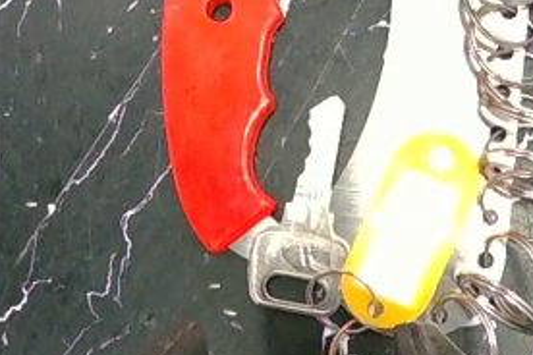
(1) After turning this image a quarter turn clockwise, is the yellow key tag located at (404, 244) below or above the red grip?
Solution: Below
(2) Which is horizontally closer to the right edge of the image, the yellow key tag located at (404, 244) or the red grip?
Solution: The yellow key tag
